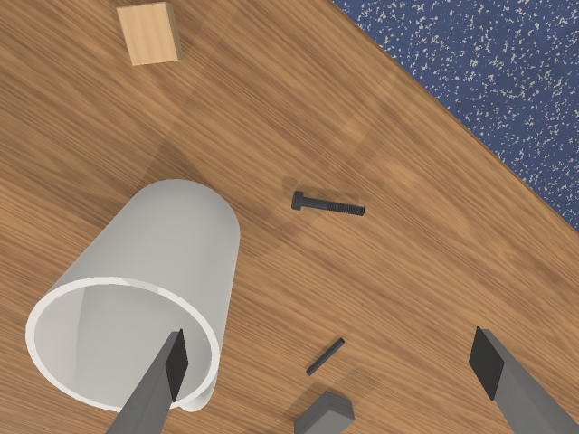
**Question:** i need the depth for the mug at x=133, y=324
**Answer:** approximately 18.7 cm

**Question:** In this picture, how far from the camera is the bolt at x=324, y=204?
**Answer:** approximately 20.6 cm

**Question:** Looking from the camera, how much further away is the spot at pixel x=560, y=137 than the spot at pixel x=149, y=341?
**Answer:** approximately 96.8 cm

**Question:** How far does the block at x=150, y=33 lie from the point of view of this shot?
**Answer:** approximately 15.9 cm

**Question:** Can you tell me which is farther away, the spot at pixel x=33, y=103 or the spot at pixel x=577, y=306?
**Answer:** the spot at pixel x=577, y=306

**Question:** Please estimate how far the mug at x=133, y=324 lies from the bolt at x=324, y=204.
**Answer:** approximately 12.2 cm

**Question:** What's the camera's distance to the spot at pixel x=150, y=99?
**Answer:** approximately 18.4 cm

